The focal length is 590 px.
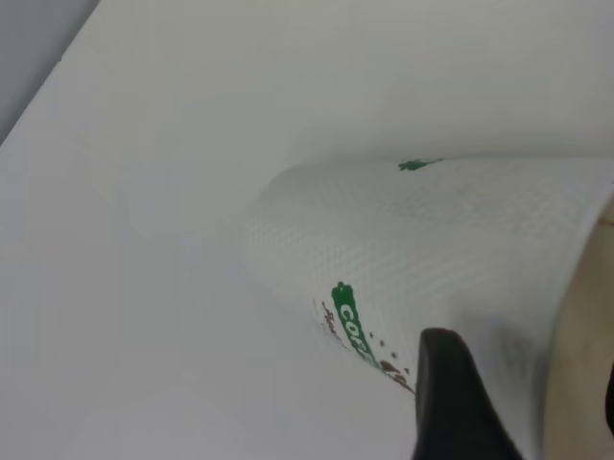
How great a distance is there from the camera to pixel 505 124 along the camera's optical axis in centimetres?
22.6

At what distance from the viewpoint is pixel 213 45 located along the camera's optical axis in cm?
31.7

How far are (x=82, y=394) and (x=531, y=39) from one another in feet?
1.228

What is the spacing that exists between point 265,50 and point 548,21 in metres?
0.137

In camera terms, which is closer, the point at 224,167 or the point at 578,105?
the point at 578,105

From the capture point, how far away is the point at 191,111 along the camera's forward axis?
33.3cm

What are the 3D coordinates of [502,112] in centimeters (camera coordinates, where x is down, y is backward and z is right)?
(-4.8, -22.6, 7.2)

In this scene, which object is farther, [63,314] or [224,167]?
[63,314]

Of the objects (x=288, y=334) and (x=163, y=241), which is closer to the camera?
(x=288, y=334)

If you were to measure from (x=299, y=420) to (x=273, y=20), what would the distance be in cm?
20.2

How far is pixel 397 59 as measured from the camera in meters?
0.252

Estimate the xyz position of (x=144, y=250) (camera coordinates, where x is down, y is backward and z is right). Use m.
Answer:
(0.009, -0.372, -0.107)

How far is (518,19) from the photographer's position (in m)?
0.220

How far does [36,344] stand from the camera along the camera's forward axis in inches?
18.22

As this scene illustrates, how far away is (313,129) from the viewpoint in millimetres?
282

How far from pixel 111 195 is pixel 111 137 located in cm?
3.8

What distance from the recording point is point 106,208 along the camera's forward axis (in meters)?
0.393
